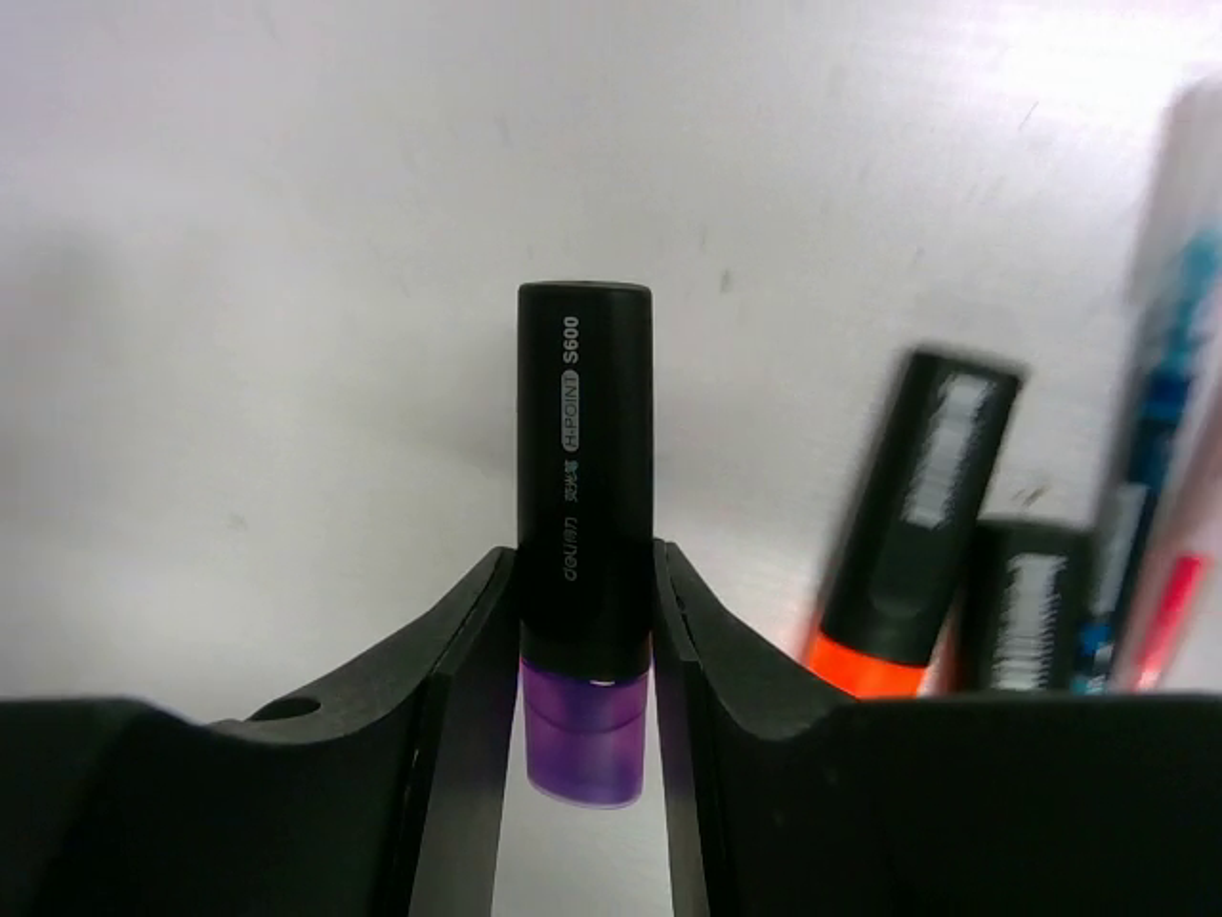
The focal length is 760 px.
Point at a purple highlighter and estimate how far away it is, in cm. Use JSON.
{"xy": [583, 568], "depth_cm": 13.6}
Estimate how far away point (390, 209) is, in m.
0.195
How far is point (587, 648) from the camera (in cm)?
14.0
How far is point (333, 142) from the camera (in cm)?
19.4
